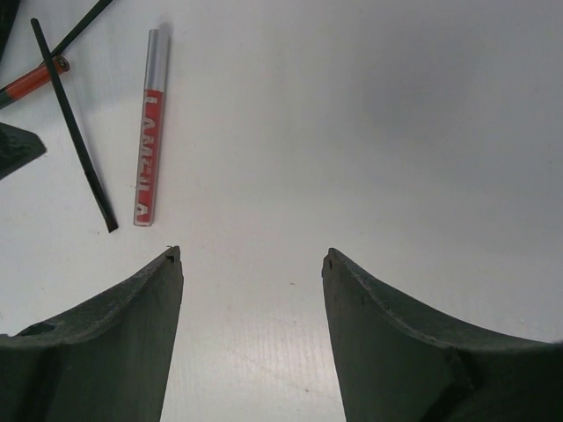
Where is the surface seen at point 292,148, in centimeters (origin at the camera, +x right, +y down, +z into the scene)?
(0.6, -3.7, 22.4)

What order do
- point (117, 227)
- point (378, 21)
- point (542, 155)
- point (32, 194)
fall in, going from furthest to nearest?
point (32, 194), point (117, 227), point (378, 21), point (542, 155)

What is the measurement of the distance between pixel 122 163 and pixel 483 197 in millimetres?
234

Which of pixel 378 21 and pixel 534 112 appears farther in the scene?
pixel 378 21

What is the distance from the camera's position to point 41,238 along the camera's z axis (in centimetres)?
31.6

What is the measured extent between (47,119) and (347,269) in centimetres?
30.3

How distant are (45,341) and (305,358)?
19.0cm

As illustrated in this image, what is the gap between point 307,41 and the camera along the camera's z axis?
0.22 meters

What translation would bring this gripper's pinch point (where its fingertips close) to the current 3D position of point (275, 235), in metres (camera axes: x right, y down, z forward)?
(0.008, -0.002, 0.082)

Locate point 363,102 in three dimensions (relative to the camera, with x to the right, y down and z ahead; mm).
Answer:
(44, -58, 207)

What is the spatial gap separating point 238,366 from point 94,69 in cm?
24.3

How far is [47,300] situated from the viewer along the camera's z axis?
0.32m

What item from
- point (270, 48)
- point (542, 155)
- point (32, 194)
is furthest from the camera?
point (32, 194)

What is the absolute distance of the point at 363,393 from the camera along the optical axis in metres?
0.10

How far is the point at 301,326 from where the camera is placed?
0.23 meters

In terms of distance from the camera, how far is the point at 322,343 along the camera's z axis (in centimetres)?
22.3

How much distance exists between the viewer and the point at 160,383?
0.364ft

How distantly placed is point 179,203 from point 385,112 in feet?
0.47

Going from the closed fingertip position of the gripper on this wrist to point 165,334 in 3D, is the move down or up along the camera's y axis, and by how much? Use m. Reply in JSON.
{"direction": "down", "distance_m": 0.022}

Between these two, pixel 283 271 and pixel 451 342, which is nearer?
pixel 451 342

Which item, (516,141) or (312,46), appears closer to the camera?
(516,141)

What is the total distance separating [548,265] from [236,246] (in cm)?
16.3

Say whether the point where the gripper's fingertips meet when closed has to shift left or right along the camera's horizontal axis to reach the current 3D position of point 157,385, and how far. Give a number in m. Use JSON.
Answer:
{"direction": "left", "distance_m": 0.025}

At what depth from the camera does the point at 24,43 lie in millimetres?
313

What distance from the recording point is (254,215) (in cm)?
23.6

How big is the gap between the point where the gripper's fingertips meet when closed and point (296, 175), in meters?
0.09

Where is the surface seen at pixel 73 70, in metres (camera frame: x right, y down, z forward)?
(-0.167, -0.112, 0.291)
